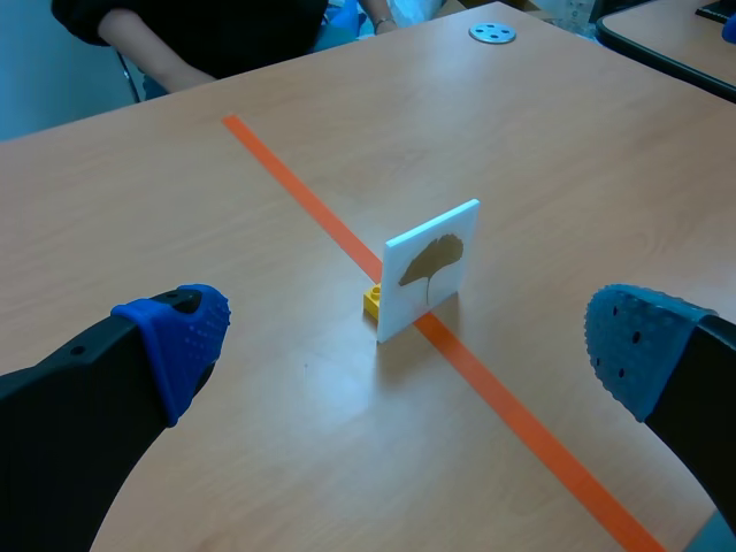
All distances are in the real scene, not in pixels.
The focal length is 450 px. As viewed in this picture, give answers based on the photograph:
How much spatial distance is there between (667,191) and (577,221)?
128 millimetres

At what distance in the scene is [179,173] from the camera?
489 millimetres

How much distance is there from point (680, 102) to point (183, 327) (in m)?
0.749

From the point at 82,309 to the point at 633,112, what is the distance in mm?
682

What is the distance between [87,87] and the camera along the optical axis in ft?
3.196

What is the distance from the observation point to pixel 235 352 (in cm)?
35.0

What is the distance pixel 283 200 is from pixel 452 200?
0.575 feet

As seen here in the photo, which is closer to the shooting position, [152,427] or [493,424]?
[152,427]

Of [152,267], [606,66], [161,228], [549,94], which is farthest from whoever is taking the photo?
[606,66]

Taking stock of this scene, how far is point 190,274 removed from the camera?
15.72 inches

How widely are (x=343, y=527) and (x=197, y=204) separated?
33.5 cm

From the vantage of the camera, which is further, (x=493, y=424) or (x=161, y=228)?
(x=161, y=228)

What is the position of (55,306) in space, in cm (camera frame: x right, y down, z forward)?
(-26.3, 1.8, 37.3)

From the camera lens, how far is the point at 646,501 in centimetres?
29.0

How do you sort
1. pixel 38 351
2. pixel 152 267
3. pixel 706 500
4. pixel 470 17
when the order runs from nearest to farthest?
1. pixel 706 500
2. pixel 38 351
3. pixel 152 267
4. pixel 470 17

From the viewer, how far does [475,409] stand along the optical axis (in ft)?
1.071

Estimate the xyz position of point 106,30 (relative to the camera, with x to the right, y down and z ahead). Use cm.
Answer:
(-45.7, -43.9, 77.0)

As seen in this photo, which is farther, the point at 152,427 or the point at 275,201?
the point at 275,201

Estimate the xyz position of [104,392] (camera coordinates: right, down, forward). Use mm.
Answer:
(-45, 18, 76)

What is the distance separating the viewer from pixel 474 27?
2.504 feet

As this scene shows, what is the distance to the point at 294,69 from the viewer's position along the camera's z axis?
646mm

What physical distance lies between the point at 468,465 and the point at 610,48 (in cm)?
78.8

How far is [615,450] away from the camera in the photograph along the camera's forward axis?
0.311m
